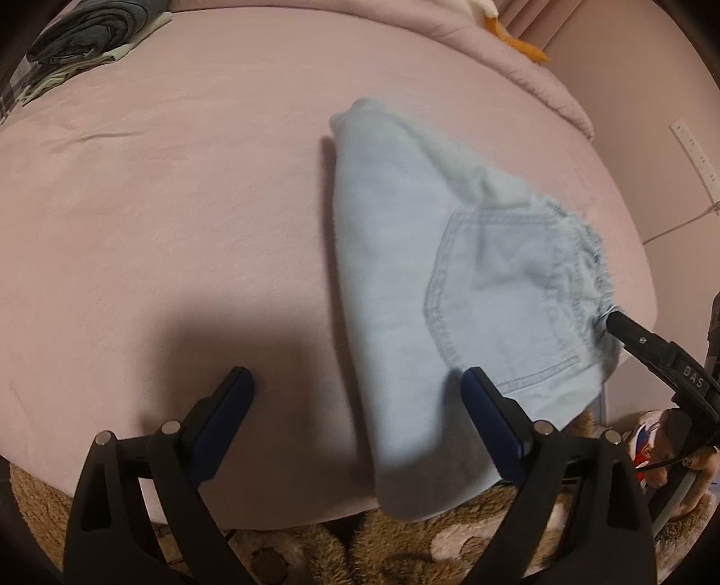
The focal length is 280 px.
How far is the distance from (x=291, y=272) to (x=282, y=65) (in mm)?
217

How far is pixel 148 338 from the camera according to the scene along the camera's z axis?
0.309ft

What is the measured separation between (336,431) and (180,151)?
178 mm

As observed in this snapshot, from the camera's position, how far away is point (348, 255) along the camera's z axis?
0.372ft

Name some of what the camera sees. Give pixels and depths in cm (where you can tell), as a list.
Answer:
- bed [179,202]: 11.7 cm
- rug [450,540]

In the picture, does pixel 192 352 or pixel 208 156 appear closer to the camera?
pixel 192 352

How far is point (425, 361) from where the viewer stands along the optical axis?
10.8 cm

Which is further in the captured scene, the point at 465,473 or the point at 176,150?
the point at 176,150

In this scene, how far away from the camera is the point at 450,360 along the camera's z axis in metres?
0.113

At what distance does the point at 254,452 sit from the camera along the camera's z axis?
95 mm

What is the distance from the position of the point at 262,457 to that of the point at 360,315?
73mm

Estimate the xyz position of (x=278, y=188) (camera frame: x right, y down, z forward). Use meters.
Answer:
(-0.045, -0.059, 0.139)

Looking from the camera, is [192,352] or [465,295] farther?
[465,295]

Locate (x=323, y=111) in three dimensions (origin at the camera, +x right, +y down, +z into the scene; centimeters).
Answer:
(-2.8, -13.7, 17.3)

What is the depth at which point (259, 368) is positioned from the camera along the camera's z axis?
0.108 meters

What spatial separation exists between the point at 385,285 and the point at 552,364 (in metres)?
0.123

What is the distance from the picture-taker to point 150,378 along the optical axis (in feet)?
0.293

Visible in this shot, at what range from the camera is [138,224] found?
4.17 inches
